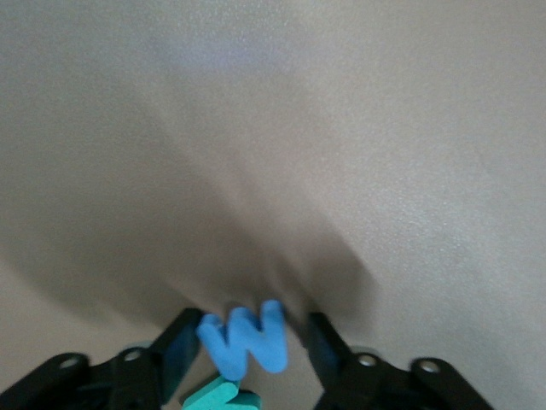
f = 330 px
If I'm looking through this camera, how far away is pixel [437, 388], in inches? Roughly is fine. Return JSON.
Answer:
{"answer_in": 4}
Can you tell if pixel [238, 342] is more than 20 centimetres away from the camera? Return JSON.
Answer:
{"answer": false}
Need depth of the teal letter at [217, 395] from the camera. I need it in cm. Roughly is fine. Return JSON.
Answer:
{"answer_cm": 15}
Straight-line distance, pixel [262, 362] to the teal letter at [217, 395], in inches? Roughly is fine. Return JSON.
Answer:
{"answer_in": 1}
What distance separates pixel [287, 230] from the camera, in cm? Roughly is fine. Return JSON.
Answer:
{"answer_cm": 14}
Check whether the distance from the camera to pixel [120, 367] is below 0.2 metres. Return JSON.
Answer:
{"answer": true}
